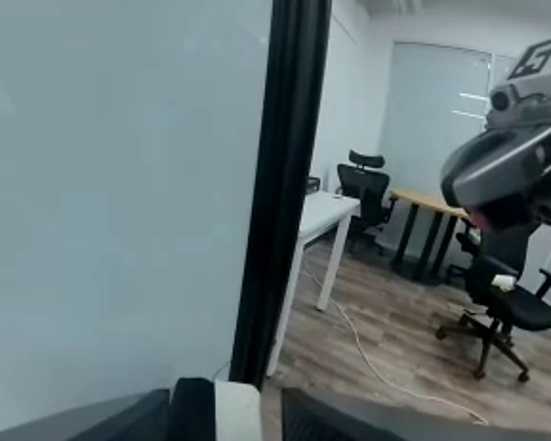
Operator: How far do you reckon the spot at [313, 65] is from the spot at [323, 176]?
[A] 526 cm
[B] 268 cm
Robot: B
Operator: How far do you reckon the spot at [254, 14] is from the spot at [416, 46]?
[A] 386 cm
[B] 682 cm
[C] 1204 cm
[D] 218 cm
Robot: A
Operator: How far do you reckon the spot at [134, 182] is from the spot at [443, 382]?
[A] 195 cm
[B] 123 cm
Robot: A
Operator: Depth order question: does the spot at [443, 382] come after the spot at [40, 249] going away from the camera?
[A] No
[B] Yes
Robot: B
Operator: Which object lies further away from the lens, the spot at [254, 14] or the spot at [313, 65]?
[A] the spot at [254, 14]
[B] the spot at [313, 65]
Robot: B
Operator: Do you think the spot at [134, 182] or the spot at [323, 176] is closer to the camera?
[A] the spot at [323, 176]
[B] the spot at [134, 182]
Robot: B
